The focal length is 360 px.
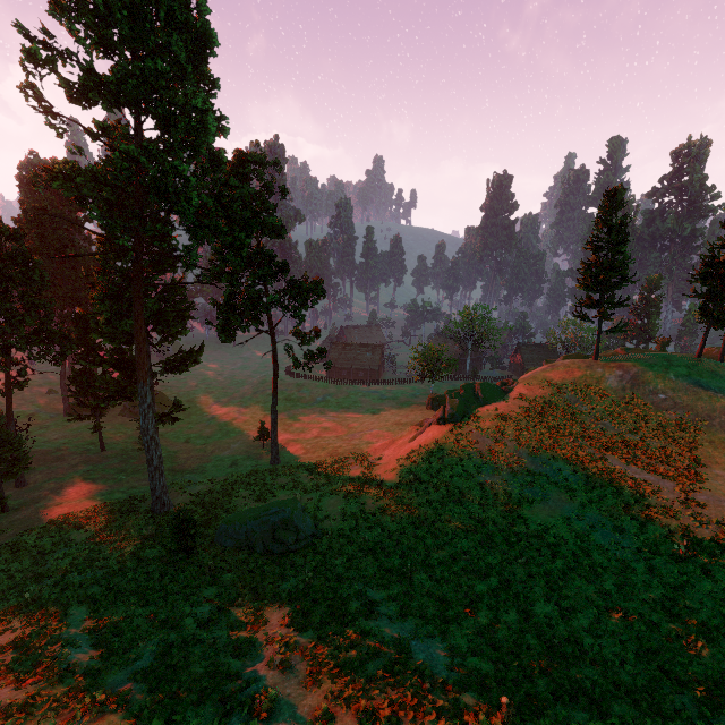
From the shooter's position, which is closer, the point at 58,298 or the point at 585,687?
the point at 585,687

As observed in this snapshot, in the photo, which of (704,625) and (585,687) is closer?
(585,687)

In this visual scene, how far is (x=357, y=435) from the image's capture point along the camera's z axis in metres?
45.8

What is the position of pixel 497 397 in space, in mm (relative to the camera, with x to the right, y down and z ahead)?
(13164, 3360, 35250)

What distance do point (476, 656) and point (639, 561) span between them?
29.6ft

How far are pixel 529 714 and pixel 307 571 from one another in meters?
12.0

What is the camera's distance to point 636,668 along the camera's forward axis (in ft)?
40.3

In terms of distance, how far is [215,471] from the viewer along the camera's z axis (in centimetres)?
3772

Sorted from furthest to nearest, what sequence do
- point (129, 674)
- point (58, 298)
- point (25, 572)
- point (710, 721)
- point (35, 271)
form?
point (58, 298) → point (35, 271) → point (25, 572) → point (129, 674) → point (710, 721)

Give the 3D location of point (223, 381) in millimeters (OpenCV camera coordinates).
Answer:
(-28926, 3896, 75562)

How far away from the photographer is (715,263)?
112ft

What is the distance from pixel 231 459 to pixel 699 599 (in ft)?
127

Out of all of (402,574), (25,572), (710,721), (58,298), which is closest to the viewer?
(710,721)

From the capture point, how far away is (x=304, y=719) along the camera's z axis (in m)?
10.6

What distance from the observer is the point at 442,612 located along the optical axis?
1599 centimetres

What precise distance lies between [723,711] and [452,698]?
7697mm

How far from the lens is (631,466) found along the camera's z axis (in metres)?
23.8

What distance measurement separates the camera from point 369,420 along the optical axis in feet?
172

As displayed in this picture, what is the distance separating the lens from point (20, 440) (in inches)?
1150

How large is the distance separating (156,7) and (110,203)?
43.0ft

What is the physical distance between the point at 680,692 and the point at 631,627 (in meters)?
2.56

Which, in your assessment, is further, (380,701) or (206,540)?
(206,540)

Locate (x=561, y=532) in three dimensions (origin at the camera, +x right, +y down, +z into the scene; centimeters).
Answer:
(1072, 919, 1955)
